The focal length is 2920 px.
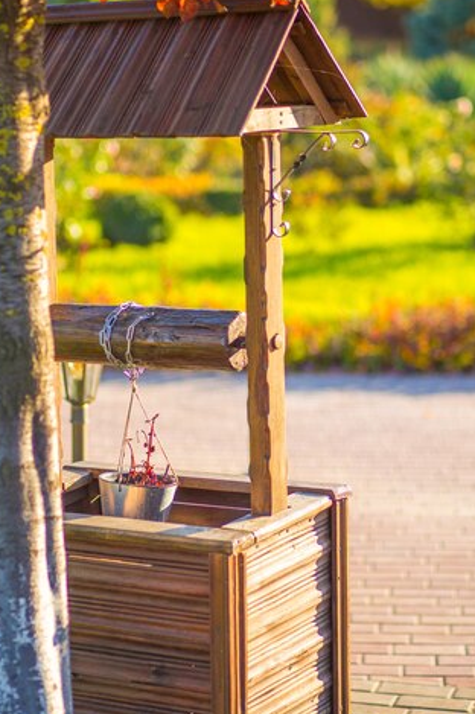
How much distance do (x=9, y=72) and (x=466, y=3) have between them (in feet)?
217

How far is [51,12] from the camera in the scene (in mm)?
8030

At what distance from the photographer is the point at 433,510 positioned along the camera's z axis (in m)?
14.6

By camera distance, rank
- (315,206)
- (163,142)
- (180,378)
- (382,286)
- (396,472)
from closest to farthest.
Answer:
(396,472), (180,378), (382,286), (315,206), (163,142)

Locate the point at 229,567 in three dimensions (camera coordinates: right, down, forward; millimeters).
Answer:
(-20, 509, 7095)

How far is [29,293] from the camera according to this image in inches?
235

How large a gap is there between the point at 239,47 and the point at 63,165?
1866cm

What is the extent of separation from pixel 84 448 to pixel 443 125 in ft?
62.3

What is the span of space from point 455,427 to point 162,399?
2.62 meters

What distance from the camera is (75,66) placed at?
7.74 m

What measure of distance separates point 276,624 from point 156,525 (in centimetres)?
43

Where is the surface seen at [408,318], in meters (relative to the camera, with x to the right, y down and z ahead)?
(1.27, -0.28, 21.77)

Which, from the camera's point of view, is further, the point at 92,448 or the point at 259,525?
the point at 92,448

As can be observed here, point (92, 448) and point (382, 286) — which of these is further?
point (382, 286)

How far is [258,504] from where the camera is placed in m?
7.63

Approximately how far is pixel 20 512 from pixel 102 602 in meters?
1.56

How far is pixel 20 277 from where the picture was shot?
19.5 feet

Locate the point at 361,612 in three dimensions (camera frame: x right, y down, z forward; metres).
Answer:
(0.50, 1.03, 11.78)

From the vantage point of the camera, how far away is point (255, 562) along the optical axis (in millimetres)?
7338

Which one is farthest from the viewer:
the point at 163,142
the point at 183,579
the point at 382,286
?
the point at 163,142

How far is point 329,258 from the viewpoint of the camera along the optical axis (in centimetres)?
3070

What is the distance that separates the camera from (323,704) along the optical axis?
8.14 m
